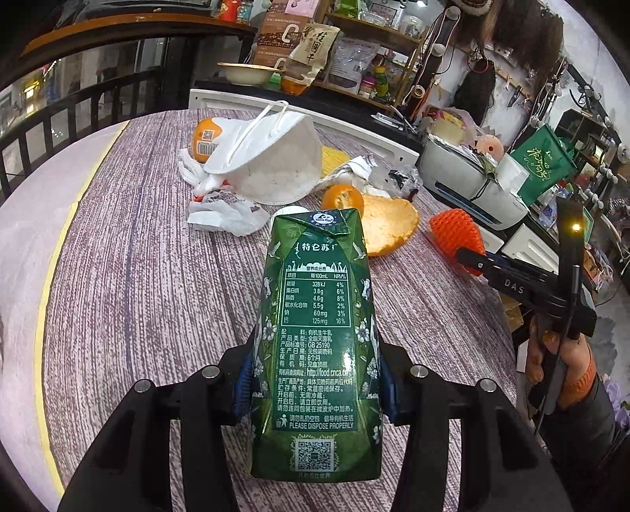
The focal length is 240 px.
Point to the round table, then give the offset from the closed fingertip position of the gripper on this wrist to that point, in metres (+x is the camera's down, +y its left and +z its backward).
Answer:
(138,295), offset (-0.013, 0.125, -0.005)

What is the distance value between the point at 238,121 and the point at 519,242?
95.6 centimetres

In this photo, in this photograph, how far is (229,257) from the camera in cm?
18.3

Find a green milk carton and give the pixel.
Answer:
(315, 335)

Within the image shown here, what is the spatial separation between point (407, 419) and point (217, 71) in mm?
1395

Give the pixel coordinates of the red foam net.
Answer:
(457, 232)

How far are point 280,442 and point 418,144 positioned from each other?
724 millimetres

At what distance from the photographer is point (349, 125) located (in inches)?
23.25

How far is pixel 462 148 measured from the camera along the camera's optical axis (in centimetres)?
57.6

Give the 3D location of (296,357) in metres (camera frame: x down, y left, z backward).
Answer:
(0.032, 0.007, -0.079)

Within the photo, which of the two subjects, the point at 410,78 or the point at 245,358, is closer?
the point at 245,358

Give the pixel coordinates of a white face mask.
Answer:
(272, 162)

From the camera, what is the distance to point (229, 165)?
0.181 metres

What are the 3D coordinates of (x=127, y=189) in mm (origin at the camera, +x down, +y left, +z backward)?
(-85, 212, -200)

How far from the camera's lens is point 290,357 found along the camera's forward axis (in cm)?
7.9

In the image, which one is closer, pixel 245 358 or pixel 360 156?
pixel 245 358

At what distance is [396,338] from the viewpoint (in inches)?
6.92

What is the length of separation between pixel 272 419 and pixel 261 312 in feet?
0.134

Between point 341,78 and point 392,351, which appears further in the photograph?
point 341,78

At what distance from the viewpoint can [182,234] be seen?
0.184 meters

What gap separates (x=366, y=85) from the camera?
70.1cm
